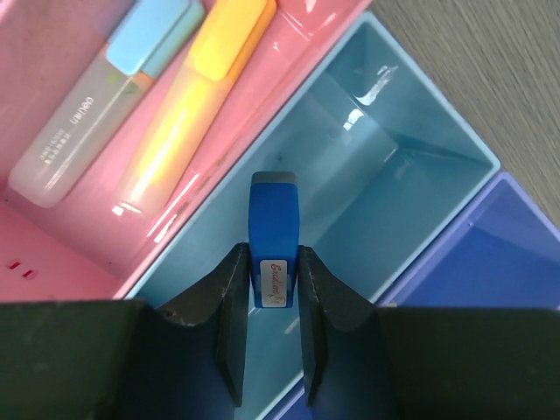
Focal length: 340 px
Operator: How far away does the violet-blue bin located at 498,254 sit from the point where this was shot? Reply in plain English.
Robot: The camera is 19 cm from the violet-blue bin located at 498,254.
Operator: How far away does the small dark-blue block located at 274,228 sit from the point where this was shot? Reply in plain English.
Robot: The camera is 13 cm from the small dark-blue block located at 274,228.
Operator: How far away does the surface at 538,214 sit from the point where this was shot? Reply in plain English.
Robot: The camera is 13 cm from the surface at 538,214.
